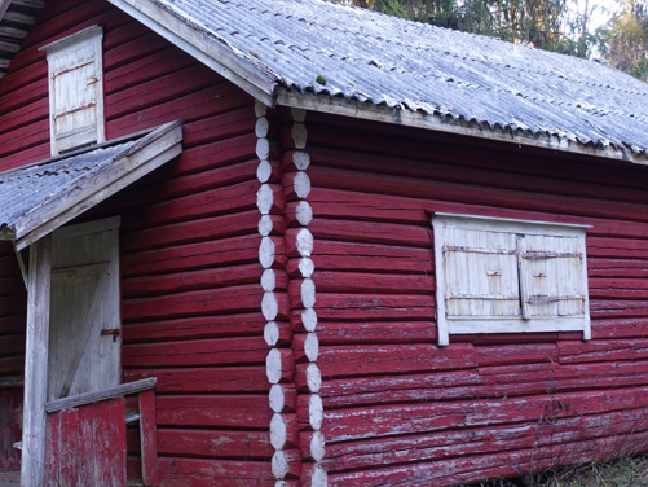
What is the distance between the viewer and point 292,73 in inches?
302

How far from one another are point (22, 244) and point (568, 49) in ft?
62.1

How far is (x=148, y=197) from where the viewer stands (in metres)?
9.10

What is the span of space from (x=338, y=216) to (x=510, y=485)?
3.21 m

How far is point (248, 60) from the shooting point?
7.48 m

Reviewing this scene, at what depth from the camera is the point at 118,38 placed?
9866 millimetres

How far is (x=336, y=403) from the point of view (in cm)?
795

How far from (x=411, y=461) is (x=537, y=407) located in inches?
74.1

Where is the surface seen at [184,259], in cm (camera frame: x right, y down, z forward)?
(-125, 14, 866)

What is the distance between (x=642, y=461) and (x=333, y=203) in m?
4.86

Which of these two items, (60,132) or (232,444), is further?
(60,132)

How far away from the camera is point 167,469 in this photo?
867 centimetres

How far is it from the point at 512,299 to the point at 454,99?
6.84ft

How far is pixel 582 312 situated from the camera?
10.4 metres

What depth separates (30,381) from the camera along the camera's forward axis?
803cm

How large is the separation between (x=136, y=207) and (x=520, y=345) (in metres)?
4.01

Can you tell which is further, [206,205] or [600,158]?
[600,158]

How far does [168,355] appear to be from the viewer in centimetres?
875

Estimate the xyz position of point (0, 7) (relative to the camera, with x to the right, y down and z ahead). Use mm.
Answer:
(-3555, -2595, 10522)

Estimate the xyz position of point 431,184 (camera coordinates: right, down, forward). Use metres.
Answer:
(1.00, -0.55, 9.11)
